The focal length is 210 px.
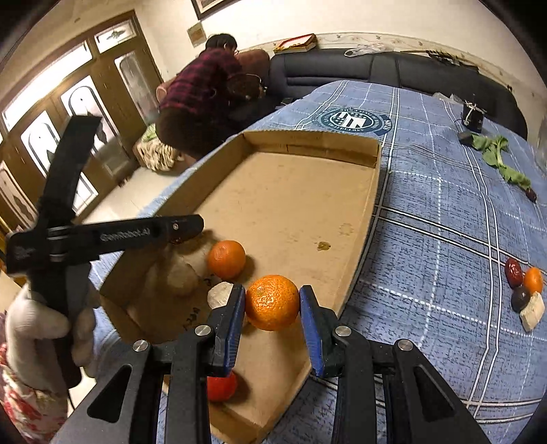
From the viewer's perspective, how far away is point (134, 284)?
0.633 feet

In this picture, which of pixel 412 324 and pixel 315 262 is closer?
pixel 412 324

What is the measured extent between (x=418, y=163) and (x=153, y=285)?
35.9 cm

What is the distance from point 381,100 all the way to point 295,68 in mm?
1147

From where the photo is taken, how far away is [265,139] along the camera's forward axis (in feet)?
0.97

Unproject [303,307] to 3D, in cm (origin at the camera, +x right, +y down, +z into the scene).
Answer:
(1.6, 4.5, 10.4)

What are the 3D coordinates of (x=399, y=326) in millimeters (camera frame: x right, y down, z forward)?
(93, 75, 120)

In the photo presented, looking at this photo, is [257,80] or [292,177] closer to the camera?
[292,177]

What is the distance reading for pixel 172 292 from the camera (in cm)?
17.9

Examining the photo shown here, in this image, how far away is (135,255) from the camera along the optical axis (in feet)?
0.64

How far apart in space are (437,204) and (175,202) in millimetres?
307

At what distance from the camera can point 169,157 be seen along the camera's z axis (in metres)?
1.69

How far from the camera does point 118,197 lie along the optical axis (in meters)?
2.19

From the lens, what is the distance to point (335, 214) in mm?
203

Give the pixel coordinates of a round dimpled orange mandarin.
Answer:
[271,301]

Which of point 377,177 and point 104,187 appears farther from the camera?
point 104,187

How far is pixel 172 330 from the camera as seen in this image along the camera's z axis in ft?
0.50

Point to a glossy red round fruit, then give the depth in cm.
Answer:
(221,386), 9.8 cm

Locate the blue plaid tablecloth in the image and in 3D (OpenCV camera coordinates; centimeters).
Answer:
(427, 212), at (16.4, -1.3, 18.1)

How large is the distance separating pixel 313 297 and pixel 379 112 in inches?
16.76
